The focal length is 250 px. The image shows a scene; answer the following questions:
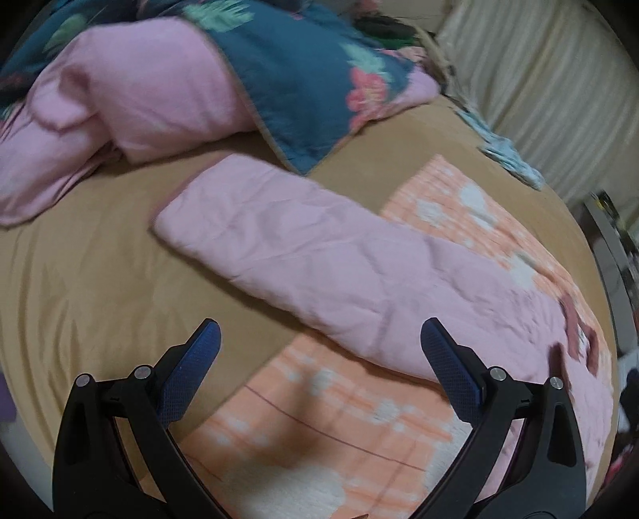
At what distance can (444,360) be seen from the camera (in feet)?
0.276

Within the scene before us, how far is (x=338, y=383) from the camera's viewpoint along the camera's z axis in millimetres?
177

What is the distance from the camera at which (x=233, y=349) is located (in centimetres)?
17.3

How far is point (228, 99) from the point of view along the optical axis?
9.66 inches

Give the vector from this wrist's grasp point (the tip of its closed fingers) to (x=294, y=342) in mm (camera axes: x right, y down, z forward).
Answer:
(-20, 38, 60)

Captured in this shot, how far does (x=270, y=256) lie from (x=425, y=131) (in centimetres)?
62.1

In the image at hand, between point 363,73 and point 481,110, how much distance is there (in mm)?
2316

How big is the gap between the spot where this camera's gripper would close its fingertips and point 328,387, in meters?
0.082

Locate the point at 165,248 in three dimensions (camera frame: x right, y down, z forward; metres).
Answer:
(-0.148, -0.005, 0.204)

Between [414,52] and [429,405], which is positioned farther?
[414,52]

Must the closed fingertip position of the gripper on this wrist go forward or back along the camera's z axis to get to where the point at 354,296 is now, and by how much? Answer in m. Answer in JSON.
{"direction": "forward", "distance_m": 0.066}

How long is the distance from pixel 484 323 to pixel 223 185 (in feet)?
1.014

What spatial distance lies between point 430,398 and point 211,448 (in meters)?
0.188

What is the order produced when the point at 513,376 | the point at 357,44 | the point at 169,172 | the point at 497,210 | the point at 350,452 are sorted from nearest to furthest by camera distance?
the point at 350,452 → the point at 513,376 → the point at 169,172 → the point at 357,44 → the point at 497,210

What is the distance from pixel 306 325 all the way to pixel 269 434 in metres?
0.097

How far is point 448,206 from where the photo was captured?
1.228 ft

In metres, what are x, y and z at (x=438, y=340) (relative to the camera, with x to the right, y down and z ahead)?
(0.051, 0.037, 0.092)

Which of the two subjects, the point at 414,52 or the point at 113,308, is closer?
the point at 113,308

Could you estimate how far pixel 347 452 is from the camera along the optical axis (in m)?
0.140

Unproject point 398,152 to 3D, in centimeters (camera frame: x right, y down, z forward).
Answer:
(15.7, -20.2, 44.4)

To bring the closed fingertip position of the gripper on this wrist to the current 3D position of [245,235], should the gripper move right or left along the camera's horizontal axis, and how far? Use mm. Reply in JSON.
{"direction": "left", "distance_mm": 63}

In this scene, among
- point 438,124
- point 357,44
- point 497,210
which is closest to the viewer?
point 357,44

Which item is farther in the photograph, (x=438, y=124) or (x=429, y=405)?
(x=438, y=124)

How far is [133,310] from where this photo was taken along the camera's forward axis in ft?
0.529

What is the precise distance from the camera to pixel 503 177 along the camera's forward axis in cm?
61.4

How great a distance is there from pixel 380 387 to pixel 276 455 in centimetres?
10.2

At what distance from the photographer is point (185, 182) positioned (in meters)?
0.255
